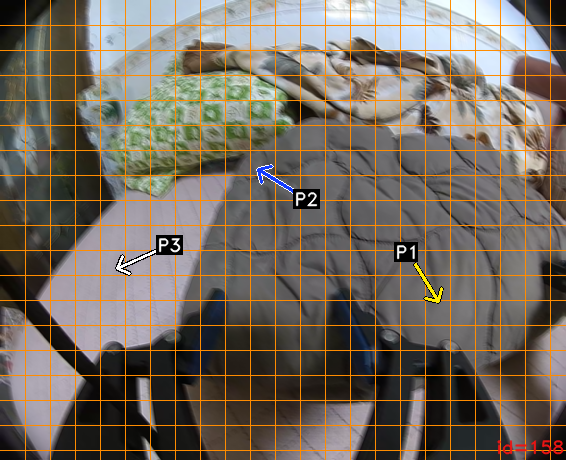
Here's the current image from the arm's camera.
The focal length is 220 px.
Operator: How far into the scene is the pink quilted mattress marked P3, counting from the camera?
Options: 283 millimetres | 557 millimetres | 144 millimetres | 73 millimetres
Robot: 283 millimetres
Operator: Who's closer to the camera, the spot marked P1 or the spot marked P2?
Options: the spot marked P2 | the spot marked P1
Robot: the spot marked P1
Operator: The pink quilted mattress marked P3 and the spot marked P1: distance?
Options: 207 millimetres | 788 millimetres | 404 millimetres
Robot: 404 millimetres
